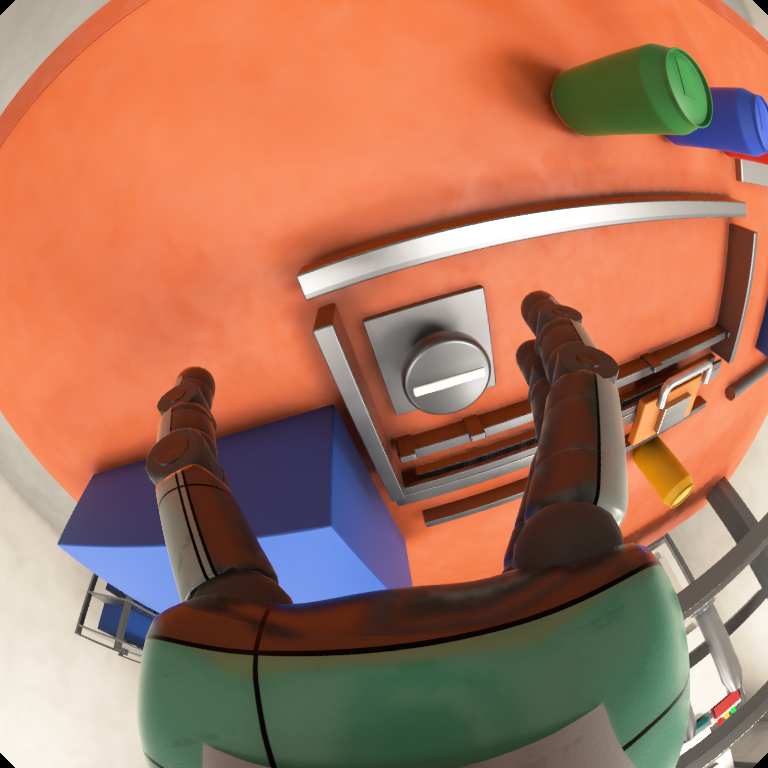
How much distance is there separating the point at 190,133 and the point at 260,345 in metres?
0.183

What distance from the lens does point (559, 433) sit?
55 millimetres

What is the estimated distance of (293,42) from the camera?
123 millimetres

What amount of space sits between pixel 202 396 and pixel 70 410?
35.7cm

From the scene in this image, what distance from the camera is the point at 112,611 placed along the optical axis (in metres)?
1.189

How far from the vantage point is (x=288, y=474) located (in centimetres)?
23.1

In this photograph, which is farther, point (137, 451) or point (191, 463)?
point (137, 451)

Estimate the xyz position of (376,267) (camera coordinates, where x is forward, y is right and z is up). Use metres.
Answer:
(0.201, -0.005, 0.076)

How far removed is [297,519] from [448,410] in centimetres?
14.1

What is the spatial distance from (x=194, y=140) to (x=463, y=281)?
236mm

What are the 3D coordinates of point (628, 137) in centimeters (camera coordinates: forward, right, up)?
(16.6, 22.0, 22.1)

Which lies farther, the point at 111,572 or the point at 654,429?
the point at 654,429

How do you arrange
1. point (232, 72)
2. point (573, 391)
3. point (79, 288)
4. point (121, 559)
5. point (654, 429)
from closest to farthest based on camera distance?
point (573, 391), point (232, 72), point (79, 288), point (121, 559), point (654, 429)

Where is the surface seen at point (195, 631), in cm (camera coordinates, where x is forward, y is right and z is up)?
(2.7, -2.4, -3.2)

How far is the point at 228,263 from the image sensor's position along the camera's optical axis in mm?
211

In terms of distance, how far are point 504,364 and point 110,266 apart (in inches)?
14.57

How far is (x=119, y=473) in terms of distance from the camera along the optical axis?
30.1cm

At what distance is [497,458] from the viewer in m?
0.323

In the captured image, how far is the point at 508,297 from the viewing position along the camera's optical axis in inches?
9.85

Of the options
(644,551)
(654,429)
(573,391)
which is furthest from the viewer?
(654,429)

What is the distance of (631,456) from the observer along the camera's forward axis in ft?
1.364

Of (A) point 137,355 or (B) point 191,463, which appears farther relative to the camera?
(A) point 137,355

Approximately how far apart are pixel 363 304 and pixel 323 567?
0.681ft
